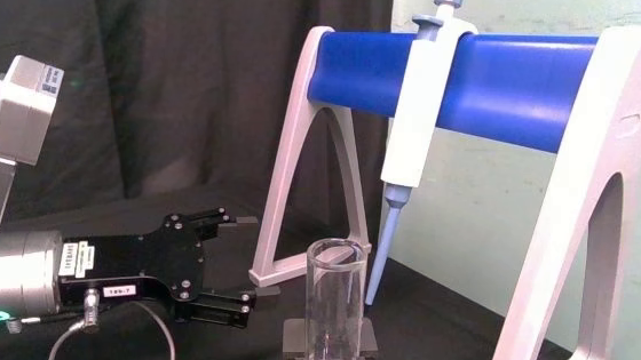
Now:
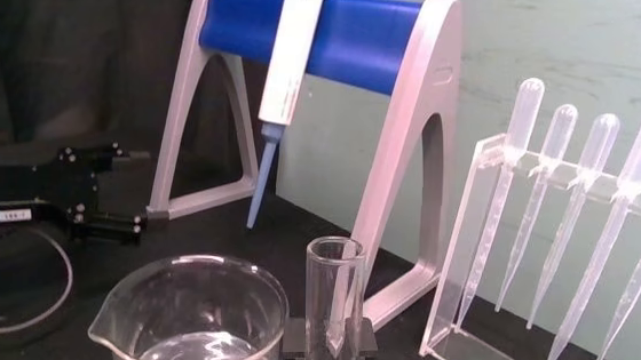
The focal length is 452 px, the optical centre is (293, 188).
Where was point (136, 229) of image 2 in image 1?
[245, 308]
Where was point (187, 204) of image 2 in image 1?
[292, 266]
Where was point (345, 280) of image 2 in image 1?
moved
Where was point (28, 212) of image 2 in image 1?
[132, 287]
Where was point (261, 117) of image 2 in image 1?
[384, 178]
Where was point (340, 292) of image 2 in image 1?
moved
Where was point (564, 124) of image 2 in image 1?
out of view
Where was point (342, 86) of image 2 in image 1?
[453, 132]
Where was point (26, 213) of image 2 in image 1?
[131, 288]
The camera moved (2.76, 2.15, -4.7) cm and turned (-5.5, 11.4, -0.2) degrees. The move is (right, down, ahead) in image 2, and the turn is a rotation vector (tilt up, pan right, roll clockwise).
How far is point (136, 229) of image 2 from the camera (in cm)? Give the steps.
Match in image 1: (245, 308)
Lens distortion: small
Corrected for the turn = (245, 308) rotated by (5.5, -11.4, 0.2) degrees = (152, 266)
Disparity in y = 266 - 229 = 37 px
Pixels from centre = 266 - 188 = 78 px
Depth = (focal length * move down - pixels from centre * move ahead) / disparity = (452 * 2.15 - 78 * (-4.7)) / 37 = (971.8 - (-366.6)) / 37 = 1338.4 / 37 = 36.2 cm
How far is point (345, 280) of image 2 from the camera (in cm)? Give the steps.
Match in image 1: it moved, so can't triangulate
Estimated depth ~ 13.0 cm
